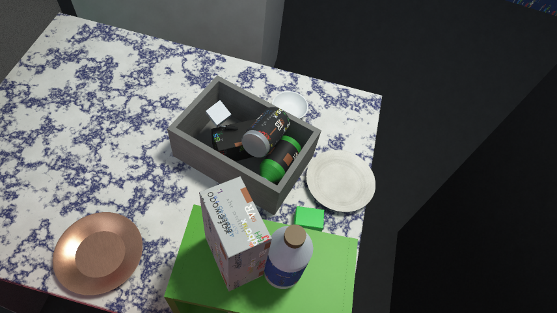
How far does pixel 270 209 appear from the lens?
3.220ft

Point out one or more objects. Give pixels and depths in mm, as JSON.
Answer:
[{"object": "bottle", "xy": [287, 256], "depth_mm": 582}, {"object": "bowl", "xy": [291, 103], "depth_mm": 1172}, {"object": "box", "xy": [235, 232], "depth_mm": 544}]

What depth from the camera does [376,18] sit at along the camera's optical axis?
2.754 m

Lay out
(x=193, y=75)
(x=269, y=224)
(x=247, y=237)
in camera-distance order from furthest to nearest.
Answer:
(x=193, y=75) → (x=269, y=224) → (x=247, y=237)

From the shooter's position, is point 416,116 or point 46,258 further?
point 416,116

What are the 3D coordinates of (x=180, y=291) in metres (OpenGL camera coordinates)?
(-0.158, -0.218, -0.670)

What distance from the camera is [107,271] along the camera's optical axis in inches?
34.80

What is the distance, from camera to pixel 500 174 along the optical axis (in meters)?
1.138

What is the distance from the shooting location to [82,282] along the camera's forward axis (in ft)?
2.828

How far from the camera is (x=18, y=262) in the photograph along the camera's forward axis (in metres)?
0.879

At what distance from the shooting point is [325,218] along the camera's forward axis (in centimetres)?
100.3

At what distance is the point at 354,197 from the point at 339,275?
1.151 feet

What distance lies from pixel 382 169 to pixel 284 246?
5.408 ft

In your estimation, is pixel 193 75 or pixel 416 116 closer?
pixel 193 75

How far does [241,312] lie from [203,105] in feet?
1.780

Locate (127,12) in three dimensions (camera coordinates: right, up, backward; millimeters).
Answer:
(-668, 635, -1830)

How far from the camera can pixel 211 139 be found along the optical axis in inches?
42.71

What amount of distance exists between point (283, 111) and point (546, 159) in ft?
2.006
